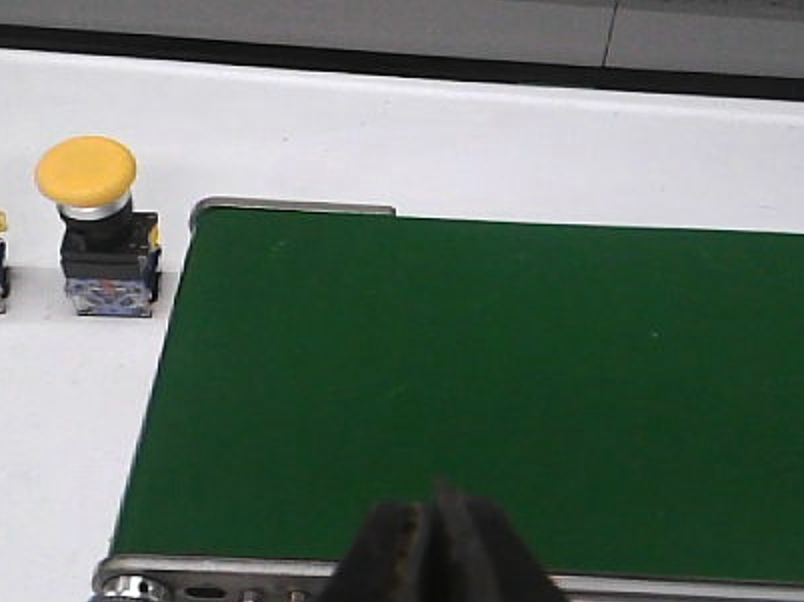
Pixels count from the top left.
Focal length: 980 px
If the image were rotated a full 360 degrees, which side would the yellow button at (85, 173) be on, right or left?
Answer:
Left
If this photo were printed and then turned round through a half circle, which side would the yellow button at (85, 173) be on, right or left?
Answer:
Right
